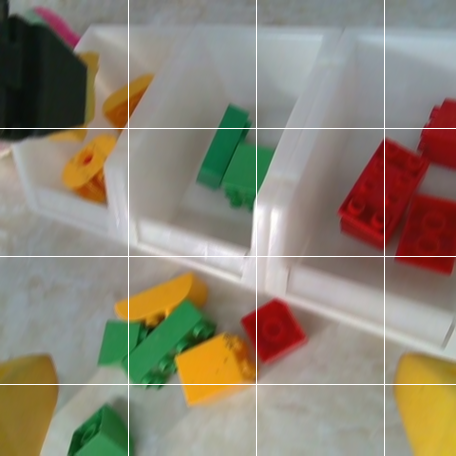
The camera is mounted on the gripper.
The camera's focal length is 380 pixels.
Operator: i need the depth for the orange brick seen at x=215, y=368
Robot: 23 centimeters
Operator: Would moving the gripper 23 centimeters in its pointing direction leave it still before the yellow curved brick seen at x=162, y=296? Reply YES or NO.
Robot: NO
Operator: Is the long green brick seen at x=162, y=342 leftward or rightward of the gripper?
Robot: left
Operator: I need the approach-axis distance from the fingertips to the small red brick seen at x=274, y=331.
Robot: 12 centimeters
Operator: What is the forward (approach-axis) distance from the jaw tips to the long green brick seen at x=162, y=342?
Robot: 13 centimeters
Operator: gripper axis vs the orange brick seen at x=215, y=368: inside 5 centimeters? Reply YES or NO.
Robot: NO
